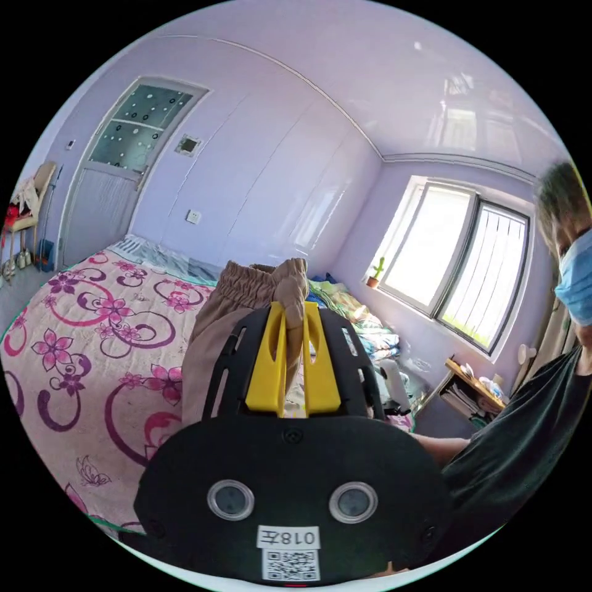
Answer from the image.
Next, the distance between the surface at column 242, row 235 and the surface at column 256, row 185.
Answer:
Approximately 0.55 meters
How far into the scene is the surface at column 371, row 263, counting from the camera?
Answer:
Approximately 2.08 meters
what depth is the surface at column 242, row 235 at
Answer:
Approximately 1.73 meters
